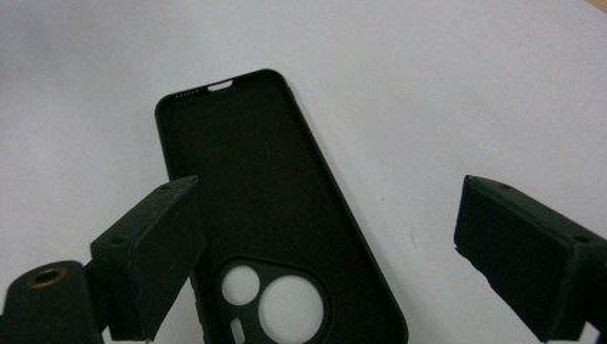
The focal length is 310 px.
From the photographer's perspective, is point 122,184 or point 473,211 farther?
point 122,184

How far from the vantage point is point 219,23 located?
0.223 meters

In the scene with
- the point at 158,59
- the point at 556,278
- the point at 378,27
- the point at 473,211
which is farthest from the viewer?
the point at 378,27

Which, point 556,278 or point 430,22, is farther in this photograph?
point 430,22

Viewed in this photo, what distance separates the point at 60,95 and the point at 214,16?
11.3cm

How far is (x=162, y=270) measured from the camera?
7.1 centimetres

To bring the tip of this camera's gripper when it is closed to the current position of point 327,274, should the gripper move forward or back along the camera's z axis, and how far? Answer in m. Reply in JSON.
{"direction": "forward", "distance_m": 0.033}

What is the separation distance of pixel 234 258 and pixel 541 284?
0.118 m

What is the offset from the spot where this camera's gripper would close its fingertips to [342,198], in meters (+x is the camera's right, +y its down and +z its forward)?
(0.012, 0.007, 0.050)

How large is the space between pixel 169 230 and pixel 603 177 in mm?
225

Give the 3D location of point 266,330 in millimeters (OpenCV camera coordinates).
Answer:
(-15, 69, 134)

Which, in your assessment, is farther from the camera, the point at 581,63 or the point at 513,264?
the point at 581,63

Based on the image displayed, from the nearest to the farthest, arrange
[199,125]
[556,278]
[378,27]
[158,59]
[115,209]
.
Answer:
[556,278] → [115,209] → [199,125] → [158,59] → [378,27]

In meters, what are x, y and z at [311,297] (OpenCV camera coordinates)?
(0.004, 0.057, 0.141)

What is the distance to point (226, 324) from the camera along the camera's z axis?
13.5 centimetres

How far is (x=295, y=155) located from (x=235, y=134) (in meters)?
0.038

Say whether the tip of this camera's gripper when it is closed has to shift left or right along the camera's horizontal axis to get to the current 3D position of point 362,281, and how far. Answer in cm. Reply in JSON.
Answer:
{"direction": "right", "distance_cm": 1.9}

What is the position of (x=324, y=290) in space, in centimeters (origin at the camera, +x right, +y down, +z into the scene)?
(1.0, 5.4, 14.3)

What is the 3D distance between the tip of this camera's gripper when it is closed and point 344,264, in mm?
53

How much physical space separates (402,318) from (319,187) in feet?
0.240

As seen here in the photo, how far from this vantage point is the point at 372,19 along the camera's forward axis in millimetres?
230

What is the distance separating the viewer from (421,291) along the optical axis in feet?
0.471

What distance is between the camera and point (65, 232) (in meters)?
0.151

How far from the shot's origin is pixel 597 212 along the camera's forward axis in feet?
0.539

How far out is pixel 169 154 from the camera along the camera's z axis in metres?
0.172

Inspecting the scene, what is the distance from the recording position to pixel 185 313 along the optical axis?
0.447 ft

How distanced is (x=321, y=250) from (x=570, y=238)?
103 millimetres
